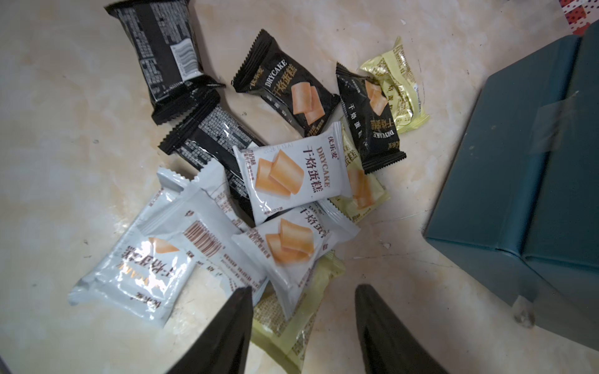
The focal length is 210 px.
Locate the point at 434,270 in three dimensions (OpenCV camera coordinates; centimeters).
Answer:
(13.5, 8.1, 21.1)

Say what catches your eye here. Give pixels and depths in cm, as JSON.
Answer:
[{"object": "yellow packet", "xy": [284, 327], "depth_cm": 13.9}, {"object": "white packet", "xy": [284, 252], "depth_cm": 12.9}]

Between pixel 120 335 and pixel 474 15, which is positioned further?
pixel 474 15

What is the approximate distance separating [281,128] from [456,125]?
0.664ft

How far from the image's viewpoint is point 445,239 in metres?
0.181

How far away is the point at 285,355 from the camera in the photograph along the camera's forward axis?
140 millimetres

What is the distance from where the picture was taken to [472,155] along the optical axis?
20.3 cm

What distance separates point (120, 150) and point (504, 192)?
0.921ft

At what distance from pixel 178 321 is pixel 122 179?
10.0 cm

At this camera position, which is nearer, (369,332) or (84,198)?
(369,332)

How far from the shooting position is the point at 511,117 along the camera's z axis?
188 millimetres

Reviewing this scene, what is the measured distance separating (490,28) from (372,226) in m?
0.297

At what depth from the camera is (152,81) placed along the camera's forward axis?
0.140 m

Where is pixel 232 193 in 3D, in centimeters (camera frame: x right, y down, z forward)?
(-5.1, 0.6, 15.4)

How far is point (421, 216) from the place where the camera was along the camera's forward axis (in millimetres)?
212

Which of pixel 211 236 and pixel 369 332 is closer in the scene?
pixel 369 332

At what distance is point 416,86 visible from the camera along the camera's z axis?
0.187 meters

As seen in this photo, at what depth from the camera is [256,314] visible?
14.1 centimetres
